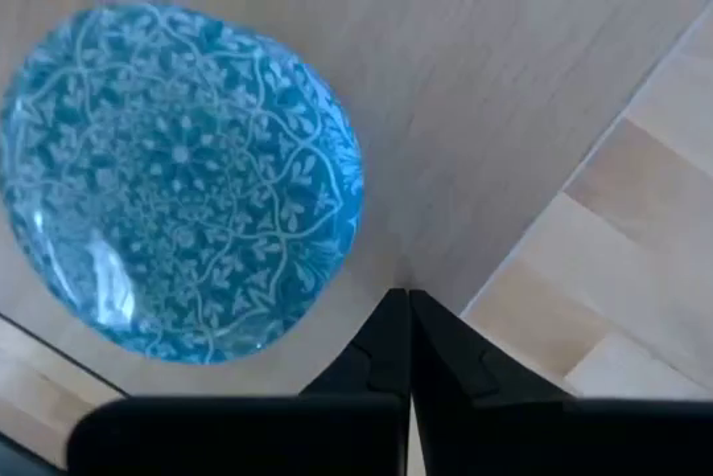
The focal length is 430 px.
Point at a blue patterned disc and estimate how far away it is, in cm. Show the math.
Pixel: (180, 159)
Edges: (17, 72), (328, 280)
Apparent size = sqrt((328 - 17)**2 + (280 - 72)**2) = 374 px
Actual size ~ 6.5 cm
Depth = focal length * actual size / apparent size = 430 * 6.5 / 374 = 7.5 cm
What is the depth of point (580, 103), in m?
0.09
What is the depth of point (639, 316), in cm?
24.3
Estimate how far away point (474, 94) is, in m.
0.09
